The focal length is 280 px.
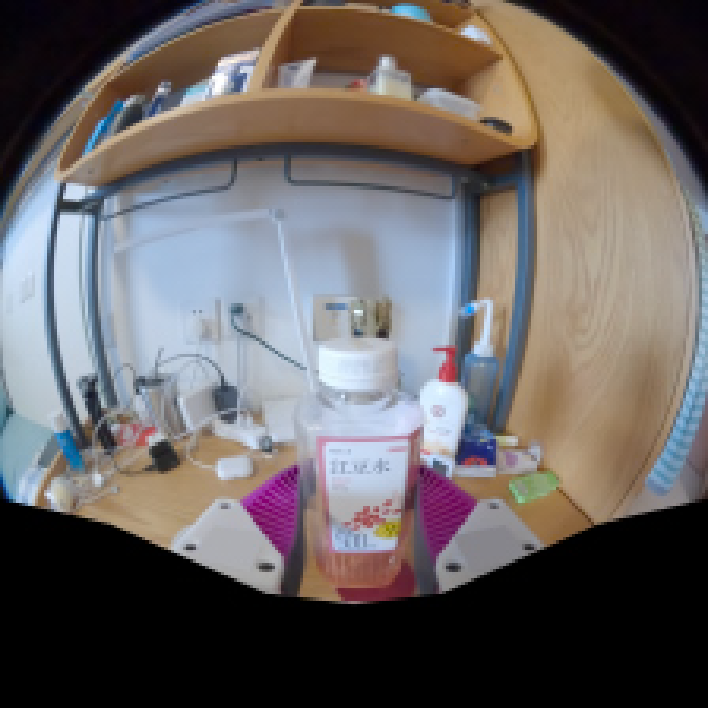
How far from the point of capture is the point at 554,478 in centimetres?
31.8

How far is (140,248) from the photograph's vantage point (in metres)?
0.411

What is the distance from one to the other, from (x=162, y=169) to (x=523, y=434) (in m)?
0.772

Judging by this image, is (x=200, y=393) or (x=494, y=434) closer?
(x=200, y=393)

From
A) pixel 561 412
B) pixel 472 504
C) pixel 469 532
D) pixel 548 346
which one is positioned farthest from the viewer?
pixel 548 346

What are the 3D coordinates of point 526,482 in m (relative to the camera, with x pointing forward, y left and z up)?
(0.329, -0.263, -0.198)

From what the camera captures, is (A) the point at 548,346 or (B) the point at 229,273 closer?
(A) the point at 548,346

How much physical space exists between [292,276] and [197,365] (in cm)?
27.6

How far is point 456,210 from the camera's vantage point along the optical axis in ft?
1.697

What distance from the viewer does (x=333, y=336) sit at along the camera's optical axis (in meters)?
0.507

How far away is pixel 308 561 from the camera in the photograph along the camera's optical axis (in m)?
0.245

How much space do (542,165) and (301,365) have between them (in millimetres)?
601

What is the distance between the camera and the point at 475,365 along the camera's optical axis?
446 mm

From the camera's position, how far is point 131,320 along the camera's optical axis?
45.0 cm

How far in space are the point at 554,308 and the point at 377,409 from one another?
0.391 meters

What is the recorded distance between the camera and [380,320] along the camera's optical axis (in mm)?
407

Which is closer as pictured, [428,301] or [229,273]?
[229,273]

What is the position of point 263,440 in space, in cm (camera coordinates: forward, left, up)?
(41.5, 14.7, -14.2)

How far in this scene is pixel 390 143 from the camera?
33.5 centimetres

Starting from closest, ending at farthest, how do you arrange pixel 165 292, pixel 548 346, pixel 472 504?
1. pixel 472 504
2. pixel 548 346
3. pixel 165 292

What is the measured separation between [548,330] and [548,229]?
0.541 feet

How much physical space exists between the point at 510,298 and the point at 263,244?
18.47 inches

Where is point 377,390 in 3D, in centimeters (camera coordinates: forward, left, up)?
(11.0, -0.9, -1.5)
